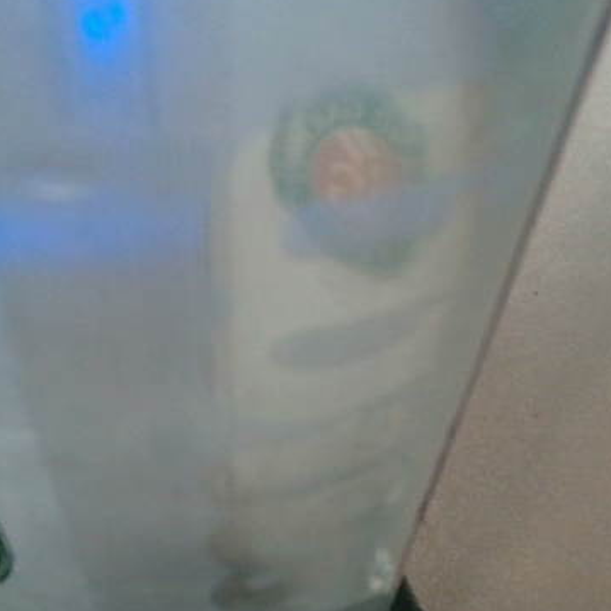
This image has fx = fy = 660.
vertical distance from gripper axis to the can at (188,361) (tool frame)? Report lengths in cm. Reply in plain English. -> Estimate: 6.9 cm up.
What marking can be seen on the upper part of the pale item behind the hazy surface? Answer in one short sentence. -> It has a round emblem with a green ring around a reddish centre.
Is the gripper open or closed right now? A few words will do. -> Can't tell, gripper not clearly visible
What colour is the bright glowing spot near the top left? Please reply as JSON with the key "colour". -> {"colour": "blue"}
